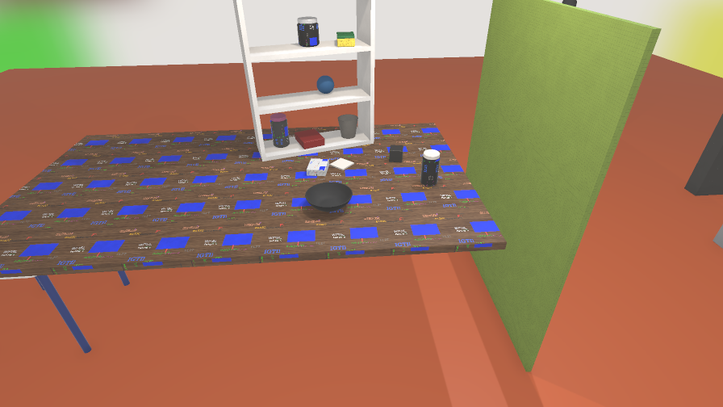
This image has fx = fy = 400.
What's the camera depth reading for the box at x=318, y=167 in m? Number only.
1.50

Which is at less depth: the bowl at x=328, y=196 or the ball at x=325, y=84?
bowl

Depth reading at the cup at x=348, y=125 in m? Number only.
1.70

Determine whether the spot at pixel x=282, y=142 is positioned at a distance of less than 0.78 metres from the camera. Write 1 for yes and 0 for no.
0

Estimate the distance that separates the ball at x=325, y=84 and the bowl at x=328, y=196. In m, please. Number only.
0.52

